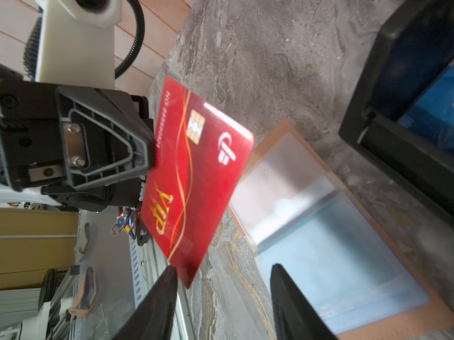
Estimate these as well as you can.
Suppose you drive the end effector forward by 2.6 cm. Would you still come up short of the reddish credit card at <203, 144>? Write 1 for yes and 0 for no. 0
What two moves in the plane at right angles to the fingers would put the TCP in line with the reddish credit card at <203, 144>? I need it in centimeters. 0.6 cm to the left, 6.0 cm up
